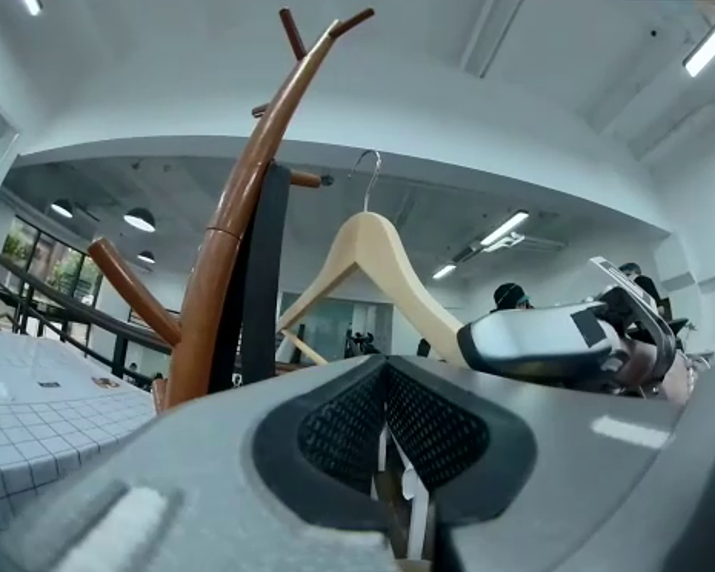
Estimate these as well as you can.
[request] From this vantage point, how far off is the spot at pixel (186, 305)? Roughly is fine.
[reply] 16cm
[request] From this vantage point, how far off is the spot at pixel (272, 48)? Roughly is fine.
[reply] 132cm
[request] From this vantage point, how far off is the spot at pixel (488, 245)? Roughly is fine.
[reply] 361cm
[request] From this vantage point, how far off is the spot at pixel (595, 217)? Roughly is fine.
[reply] 129cm
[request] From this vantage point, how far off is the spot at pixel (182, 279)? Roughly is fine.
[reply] 509cm
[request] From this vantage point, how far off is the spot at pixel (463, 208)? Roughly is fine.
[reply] 320cm
